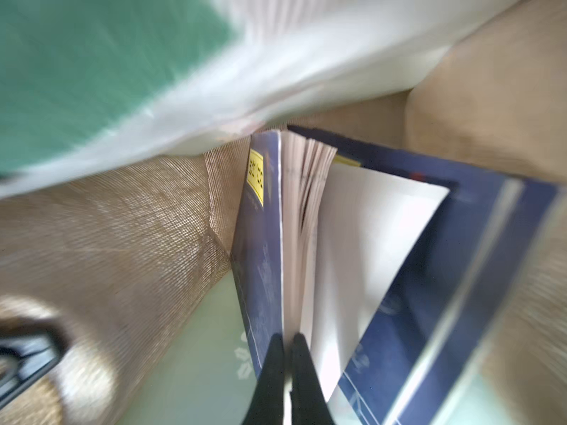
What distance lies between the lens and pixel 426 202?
9.9cm

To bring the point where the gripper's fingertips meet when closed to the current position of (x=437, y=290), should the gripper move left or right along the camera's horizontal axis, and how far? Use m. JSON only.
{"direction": "right", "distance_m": 0.067}

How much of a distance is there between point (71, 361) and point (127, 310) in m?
0.026

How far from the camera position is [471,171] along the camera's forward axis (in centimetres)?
9.4

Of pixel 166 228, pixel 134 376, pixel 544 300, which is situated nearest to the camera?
pixel 544 300

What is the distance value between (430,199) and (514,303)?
0.047m

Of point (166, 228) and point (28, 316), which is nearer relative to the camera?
point (28, 316)

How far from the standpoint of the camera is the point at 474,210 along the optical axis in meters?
0.095

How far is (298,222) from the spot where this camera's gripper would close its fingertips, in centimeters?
4.9

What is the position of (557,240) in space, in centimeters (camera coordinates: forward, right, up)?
(8.1, 9.6, -0.9)

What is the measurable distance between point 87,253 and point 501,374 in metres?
0.188

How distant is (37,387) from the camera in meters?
0.101

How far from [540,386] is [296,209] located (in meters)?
0.109

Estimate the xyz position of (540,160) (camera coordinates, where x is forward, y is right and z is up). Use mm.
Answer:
(88, 97, 18)

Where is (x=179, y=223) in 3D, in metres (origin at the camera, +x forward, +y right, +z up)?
(0.175, -0.076, -0.008)

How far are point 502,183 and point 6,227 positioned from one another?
0.195 m

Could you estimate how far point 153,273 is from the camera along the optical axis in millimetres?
144

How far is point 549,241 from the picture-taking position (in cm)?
8.3

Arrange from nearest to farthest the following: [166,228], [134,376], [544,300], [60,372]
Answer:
[544,300]
[60,372]
[134,376]
[166,228]

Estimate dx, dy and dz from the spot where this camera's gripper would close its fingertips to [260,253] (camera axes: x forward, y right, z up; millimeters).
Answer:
(45, -15, 27)

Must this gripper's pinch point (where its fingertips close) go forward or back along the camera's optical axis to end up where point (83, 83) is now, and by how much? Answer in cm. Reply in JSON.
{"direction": "back", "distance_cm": 4.3}

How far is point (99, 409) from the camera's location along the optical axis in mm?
117

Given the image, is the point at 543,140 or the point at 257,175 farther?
the point at 257,175

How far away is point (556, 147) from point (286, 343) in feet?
0.395

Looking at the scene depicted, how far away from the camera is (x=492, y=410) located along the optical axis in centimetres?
9.6

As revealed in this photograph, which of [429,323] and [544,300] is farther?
[429,323]

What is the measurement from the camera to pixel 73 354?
10.7cm
